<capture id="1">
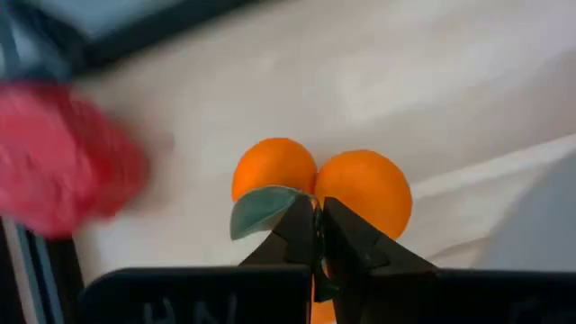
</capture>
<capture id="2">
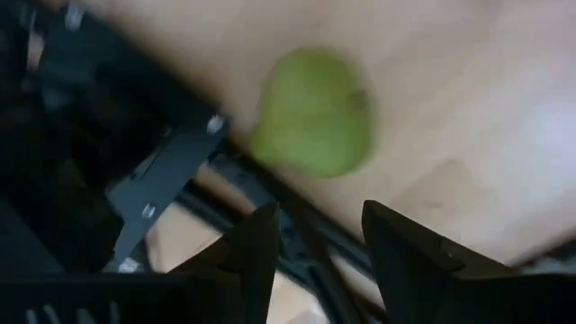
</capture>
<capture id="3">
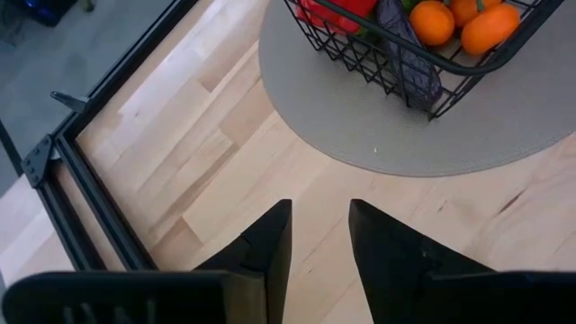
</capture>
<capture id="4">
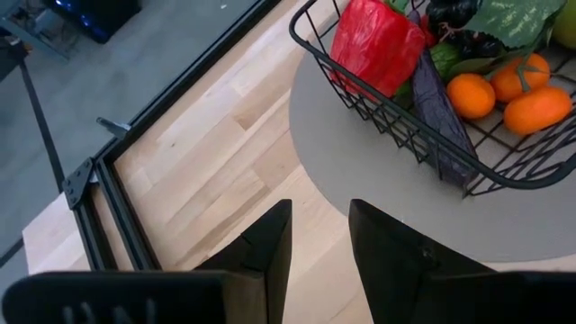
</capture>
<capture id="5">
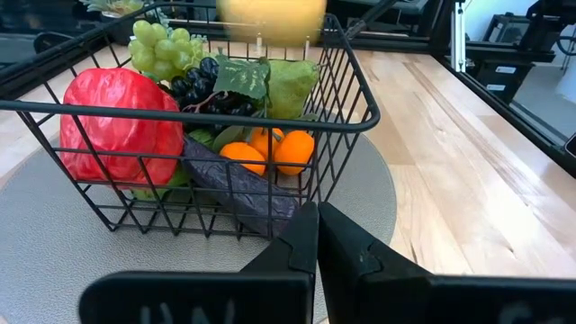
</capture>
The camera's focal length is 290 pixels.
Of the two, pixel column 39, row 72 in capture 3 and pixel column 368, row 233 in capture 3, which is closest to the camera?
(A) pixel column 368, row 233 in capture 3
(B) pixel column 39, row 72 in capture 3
A
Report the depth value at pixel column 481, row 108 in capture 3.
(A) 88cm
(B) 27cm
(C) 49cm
B
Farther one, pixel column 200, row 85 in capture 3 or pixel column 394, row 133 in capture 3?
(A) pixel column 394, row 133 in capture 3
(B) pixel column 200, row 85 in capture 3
B
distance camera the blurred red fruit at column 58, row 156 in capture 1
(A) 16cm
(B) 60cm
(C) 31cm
A
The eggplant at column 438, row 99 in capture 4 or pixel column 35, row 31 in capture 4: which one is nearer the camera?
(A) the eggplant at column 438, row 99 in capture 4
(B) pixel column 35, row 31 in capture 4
A
